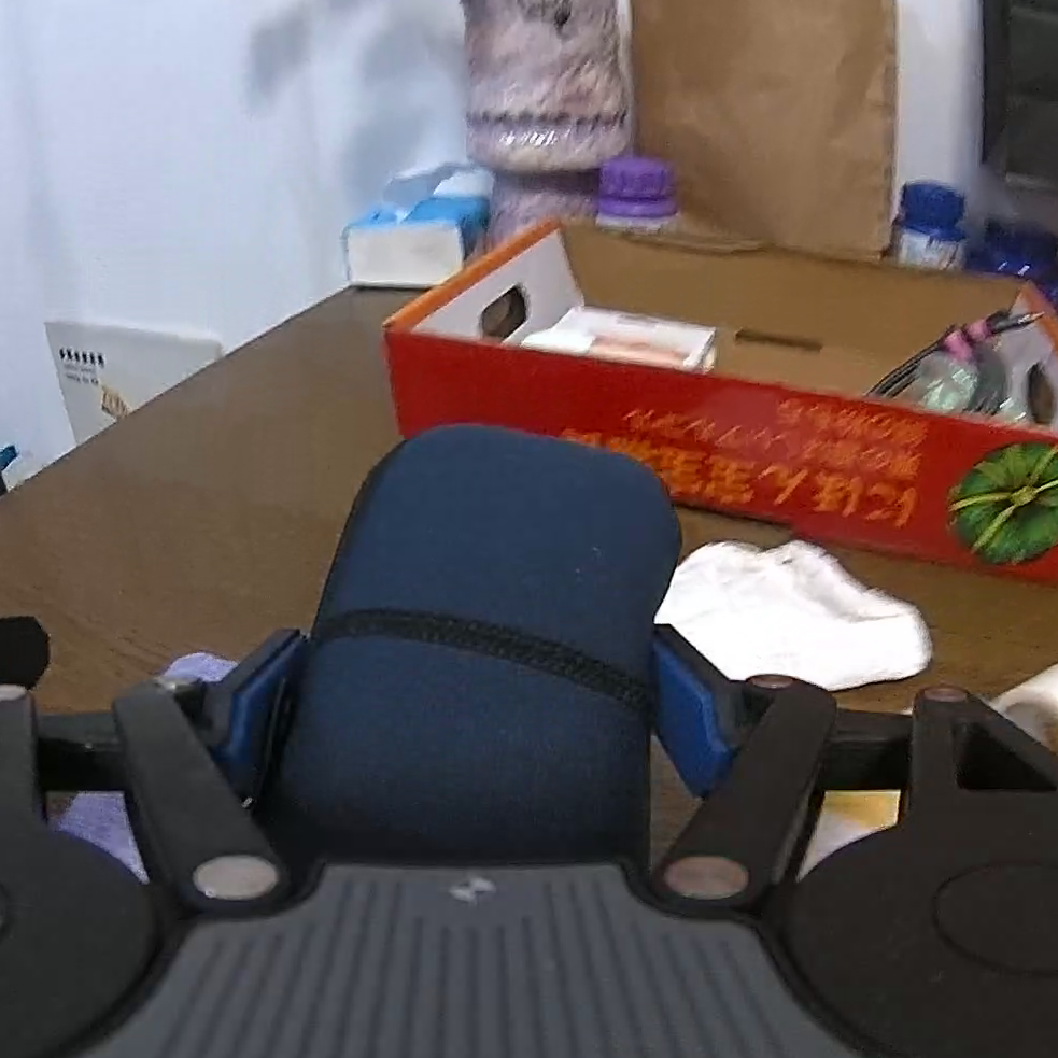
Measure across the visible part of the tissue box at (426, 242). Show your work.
Actual span ≈ 11.0 cm
Opposite edges: (343, 242), (478, 242)
Apparent span = 478 − 343 = 135 px
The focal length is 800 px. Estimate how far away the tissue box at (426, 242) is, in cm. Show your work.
Depth = focal length × actual span / apparent span = 800 × 11.0 / 135 = 65.2 cm
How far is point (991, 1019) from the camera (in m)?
0.034
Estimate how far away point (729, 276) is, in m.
0.495
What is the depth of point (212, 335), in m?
1.010
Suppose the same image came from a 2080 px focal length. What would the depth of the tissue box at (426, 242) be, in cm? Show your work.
Depth = focal length × actual span / apparent span = 2080 × 11.0 / 135 = 169.5 cm
